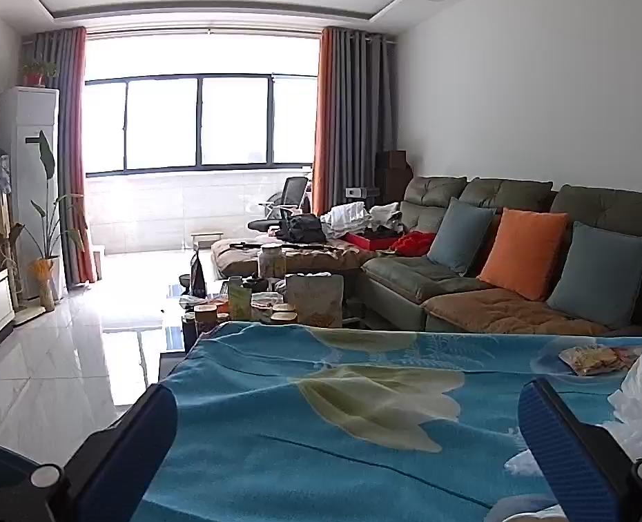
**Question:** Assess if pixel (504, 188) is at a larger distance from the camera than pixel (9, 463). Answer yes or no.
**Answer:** yes

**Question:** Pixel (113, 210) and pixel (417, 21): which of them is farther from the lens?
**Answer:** pixel (113, 210)

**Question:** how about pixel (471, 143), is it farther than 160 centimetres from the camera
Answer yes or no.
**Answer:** yes

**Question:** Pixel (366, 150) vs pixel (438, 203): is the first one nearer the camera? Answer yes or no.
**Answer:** no

